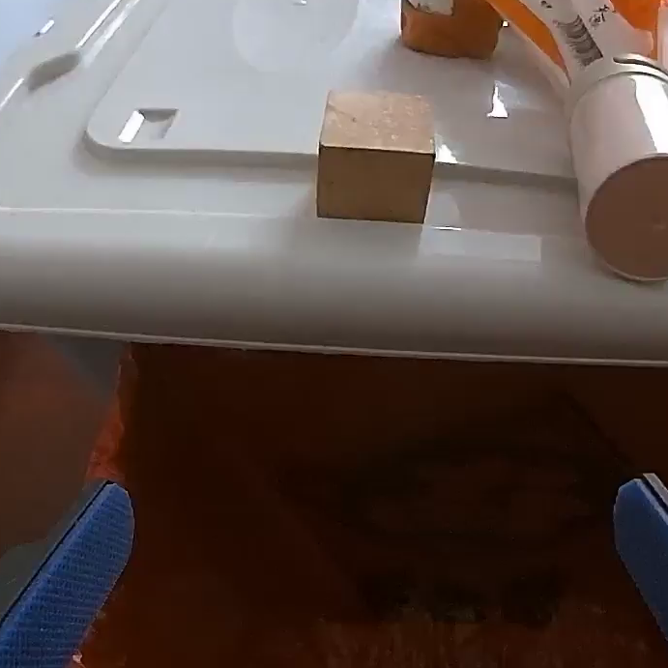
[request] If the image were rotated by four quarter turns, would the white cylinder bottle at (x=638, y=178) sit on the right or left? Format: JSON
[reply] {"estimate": "right"}
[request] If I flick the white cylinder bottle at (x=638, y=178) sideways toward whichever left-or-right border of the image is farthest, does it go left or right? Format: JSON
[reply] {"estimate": "left"}
